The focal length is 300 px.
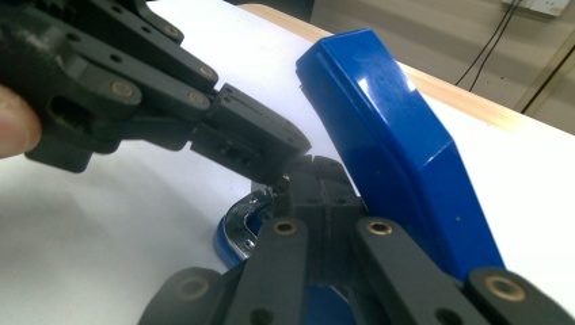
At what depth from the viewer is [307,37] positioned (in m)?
0.388

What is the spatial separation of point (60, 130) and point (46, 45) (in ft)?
0.061

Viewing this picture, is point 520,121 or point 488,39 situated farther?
point 488,39

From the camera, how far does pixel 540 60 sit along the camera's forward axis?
102.2 centimetres

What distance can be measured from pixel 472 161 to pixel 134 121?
0.688 feet

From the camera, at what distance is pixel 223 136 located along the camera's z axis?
9.7cm

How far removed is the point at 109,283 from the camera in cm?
11.8

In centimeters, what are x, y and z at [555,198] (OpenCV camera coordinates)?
(16.8, 2.3, 18.3)

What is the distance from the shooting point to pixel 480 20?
1060 mm

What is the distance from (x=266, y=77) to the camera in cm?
25.7

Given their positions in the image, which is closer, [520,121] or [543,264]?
[543,264]

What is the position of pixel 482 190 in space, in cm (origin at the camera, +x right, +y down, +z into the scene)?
(12.1, 1.8, 18.2)

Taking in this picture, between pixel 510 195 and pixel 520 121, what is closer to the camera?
pixel 510 195

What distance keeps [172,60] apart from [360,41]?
0.203 ft

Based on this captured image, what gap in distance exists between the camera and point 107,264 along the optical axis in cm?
12.4

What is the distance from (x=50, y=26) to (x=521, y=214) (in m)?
0.225

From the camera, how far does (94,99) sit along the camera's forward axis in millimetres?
64

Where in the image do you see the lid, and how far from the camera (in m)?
[395, 136], 0.065 m
